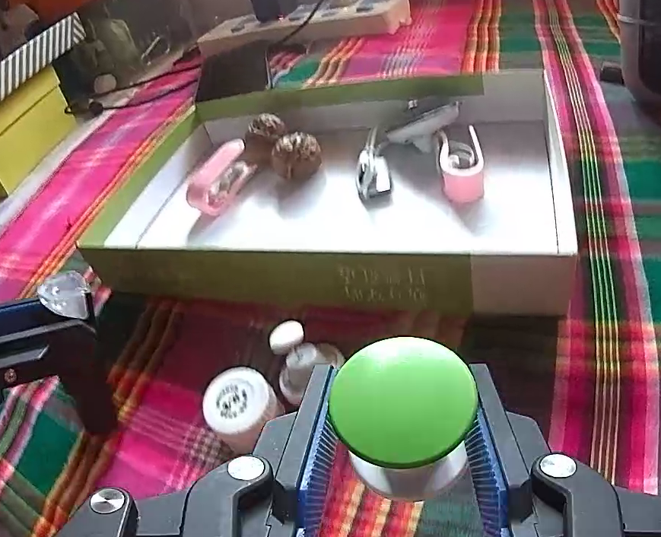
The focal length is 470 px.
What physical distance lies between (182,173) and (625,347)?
28.6 cm

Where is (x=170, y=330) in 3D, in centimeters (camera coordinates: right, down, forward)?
(-7.9, 3.0, 21.9)

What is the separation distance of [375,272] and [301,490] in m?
0.11

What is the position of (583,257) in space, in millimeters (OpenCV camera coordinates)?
(108, -5, 181)

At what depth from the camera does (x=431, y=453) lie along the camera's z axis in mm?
91

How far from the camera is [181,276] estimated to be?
0.22 metres

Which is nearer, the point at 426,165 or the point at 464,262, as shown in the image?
the point at 464,262

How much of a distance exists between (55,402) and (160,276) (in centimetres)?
9.1

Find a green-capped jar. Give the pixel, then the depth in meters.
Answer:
(405, 421), 0.097 meters

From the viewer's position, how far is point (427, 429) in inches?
3.71

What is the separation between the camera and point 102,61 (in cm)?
56.2

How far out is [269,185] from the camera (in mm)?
279

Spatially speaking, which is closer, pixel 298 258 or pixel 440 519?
pixel 440 519

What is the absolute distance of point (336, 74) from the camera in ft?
1.24

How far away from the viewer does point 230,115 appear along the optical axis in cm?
31.6

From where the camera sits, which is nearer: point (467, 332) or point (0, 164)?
point (467, 332)

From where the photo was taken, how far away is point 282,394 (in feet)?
0.58

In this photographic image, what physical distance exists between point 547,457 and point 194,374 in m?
0.16
